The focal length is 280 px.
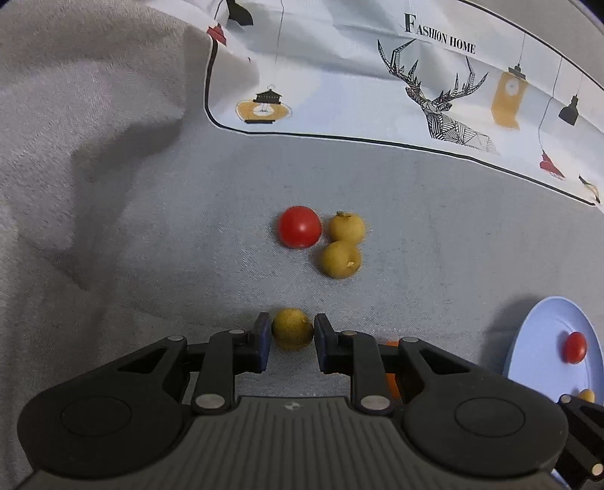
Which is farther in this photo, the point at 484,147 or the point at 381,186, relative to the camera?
the point at 484,147

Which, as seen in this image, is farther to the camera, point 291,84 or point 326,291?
point 291,84

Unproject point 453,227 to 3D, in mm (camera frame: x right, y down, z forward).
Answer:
(152, -23, 236)

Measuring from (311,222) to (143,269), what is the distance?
127 millimetres

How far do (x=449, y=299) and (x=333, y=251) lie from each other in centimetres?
10.8

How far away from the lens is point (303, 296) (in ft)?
0.64

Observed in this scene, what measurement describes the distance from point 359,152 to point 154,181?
0.657 ft

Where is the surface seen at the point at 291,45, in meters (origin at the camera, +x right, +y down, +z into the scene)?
(-0.003, -0.270, 0.294)

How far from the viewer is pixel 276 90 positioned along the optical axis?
326 millimetres

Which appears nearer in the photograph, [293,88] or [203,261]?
[203,261]

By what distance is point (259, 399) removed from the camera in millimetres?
62

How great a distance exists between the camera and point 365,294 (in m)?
0.20

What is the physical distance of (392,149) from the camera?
0.922ft

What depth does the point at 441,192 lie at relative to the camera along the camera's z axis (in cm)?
25.7

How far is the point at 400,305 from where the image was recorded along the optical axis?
197mm

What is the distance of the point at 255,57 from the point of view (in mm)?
308
